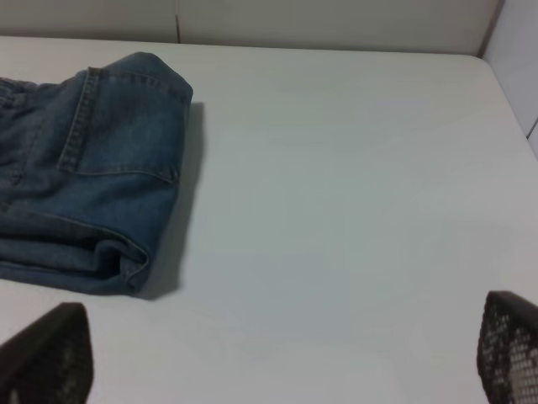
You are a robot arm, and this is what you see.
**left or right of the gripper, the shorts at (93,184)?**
left

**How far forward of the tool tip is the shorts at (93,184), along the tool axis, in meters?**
0.330 meters

